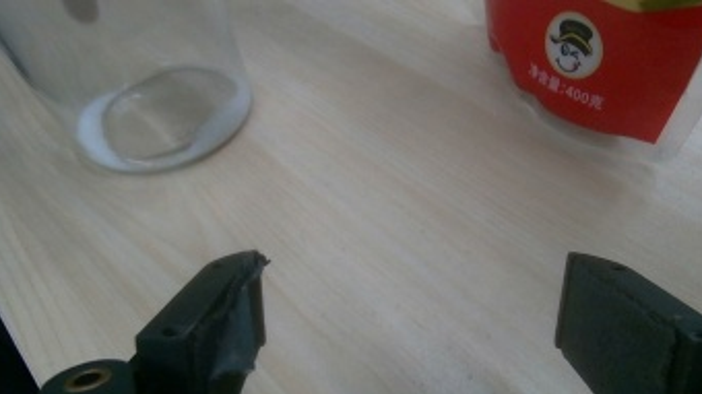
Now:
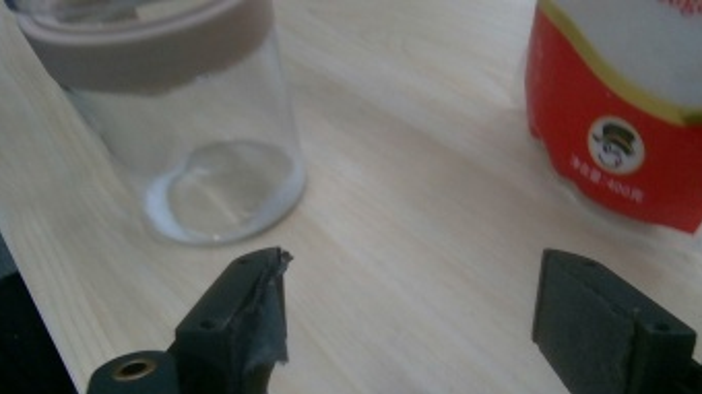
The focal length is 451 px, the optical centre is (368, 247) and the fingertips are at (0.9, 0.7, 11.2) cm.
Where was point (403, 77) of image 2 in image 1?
out of view
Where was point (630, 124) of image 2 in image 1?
[587, 18]
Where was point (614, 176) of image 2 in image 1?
[573, 81]
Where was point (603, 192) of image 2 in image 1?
[563, 103]
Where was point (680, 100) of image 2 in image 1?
out of view
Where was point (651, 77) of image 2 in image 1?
out of view
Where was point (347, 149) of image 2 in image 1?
[298, 71]
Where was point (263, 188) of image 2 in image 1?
[205, 111]
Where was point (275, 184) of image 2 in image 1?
[218, 107]
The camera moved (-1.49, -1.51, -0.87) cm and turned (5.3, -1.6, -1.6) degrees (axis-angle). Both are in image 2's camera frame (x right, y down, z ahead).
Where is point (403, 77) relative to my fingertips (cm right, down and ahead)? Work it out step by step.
Same point in image 1: out of view, so can't triangulate
Estimated depth ≈ 27.4 cm
Right of the camera = (x - centre x) × depth / focal length = (403 - 368) × 27.4 / 451 = 2.1 cm
Down from the camera = (y - centre y) × depth / focal length = (77 - 247) × 27.4 / 451 = -10.3 cm
From the fingertips = (right, down, depth) - fingertips = (2.1, -10.3, 27.4) - (0.9, 0.7, 11.2) = (1.2, -11.0, 16.2) cm
Between the fingers? no
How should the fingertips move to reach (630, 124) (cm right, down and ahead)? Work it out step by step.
Same point in image 1: (587, 18)
Lens distortion: small
Corrected for the turn = (587, 18) rotated by (-5.3, 1.6, 1.6) degrees = (599, 72)
Disparity in y = 72 - 124 = -52 px
Pixels from centre = 72 - 247 = -175 px
Depth = (focal length × move down - pixels from centre × move ahead) / disparity = (451 × (-1.51) - (-175) × (-0.87)) / (-52) = (-681.01 - 152.25) / (-52) = -833.26 / (-52) = 16.0 cm
Right of the camera = (x - centre x) × depth / focal length = (630 - 368) × 16.0 / 451 = 9.3 cm
Down from the camera = (y - centre y) × depth / focal length = (124 - 247) × 16.0 / 451 = -4.4 cm
From the fingertips = (right, down, depth) - fingertips = (9.3, -4.4, 16.0) - (0.9, 0.7, 11.2) = (8.4, -5.1, 4.8) cm
Between the fingers? no
